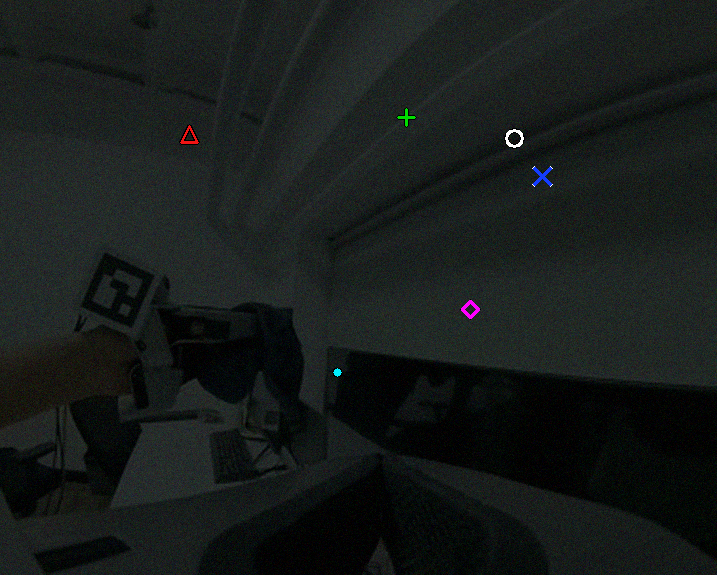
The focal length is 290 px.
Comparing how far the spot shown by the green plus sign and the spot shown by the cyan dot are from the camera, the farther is the spot shown by the green plus sign.
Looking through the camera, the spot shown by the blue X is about 0.63 m away.
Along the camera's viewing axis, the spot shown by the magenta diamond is 0.76 m out.
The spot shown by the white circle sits 0.69 m from the camera.
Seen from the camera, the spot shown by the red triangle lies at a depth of 2.20 m.
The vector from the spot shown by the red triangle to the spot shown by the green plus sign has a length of 2.23 m.
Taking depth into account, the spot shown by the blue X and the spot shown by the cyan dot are 0.68 m apart.
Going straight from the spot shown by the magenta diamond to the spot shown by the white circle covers 0.50 m.
